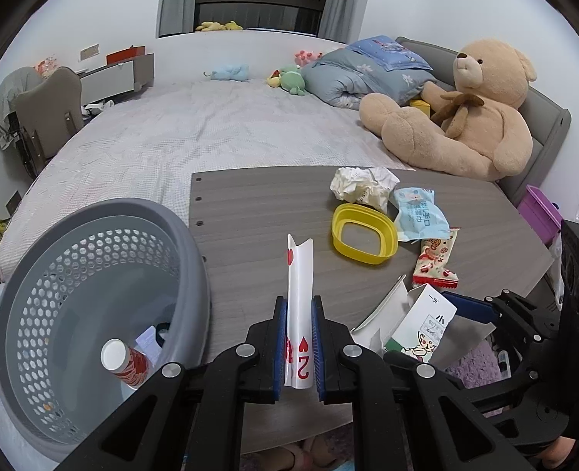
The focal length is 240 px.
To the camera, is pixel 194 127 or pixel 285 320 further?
pixel 194 127

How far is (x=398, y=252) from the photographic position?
9.52 inches

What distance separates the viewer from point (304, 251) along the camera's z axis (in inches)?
5.33

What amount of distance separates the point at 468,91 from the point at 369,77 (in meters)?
0.510

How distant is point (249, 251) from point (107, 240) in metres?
0.192

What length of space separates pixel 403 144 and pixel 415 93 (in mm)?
658

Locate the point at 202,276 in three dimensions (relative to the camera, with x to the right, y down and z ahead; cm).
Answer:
(-6.2, 2.8, 15.8)

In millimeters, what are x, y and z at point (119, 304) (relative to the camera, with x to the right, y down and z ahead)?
(-257, 99, 277)

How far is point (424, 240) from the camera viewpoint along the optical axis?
0.237 meters

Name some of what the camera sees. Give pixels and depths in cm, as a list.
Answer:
- grey basket (181,235): 17.6 cm
- tabletop (257,204): 26.7 cm
- bent playing card (300,281): 12.2 cm

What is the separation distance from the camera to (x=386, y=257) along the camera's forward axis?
0.218m

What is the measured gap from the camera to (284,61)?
1374 mm

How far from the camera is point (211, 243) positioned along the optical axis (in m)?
0.218

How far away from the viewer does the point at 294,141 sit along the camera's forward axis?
0.649 metres

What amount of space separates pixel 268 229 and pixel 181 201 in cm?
24.9

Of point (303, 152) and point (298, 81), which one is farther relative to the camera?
point (298, 81)

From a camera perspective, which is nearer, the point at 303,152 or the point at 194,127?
the point at 303,152

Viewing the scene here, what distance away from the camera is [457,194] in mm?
384
